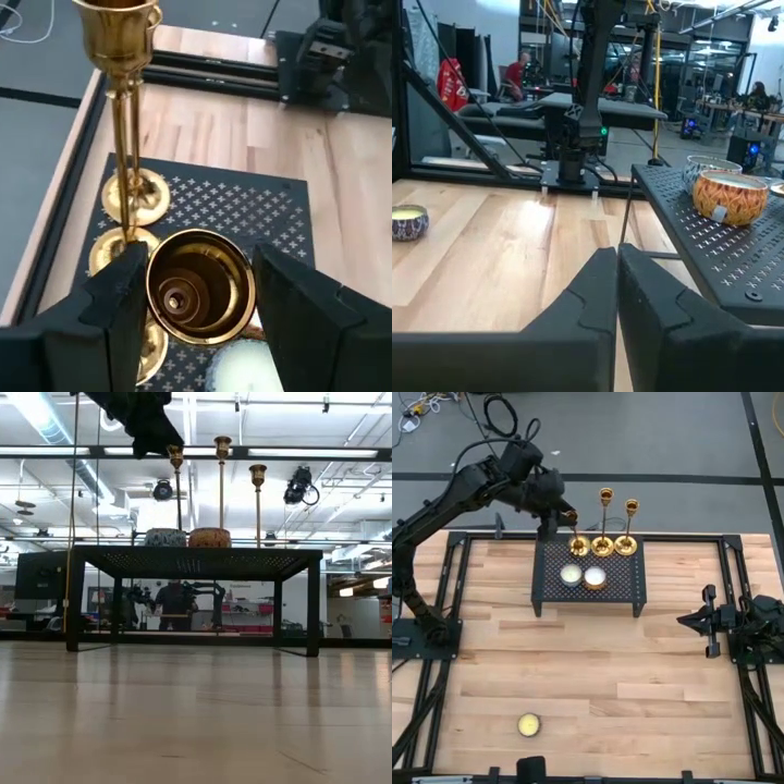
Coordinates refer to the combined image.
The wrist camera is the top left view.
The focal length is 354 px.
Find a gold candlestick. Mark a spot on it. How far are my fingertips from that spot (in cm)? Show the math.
Where the fingertips would meet: at (203, 261), depth ≈ 11.0 cm
Gold candlestick: at (201, 289), depth ≈ 11.3 cm
Forward = object depth − fingertip depth = 11.3 − 11.0 = 0.3 cm
Right of the fingertips ≈ 0.0 cm
Down from the fingertips ≈ 1.0 cm
Distance = √(forward² + right² + down²) = √(0.3² + 0.0² + 1.0²) = 1.0 cm
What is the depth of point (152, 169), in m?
0.375
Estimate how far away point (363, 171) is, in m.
0.573
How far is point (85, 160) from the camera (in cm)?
53.5
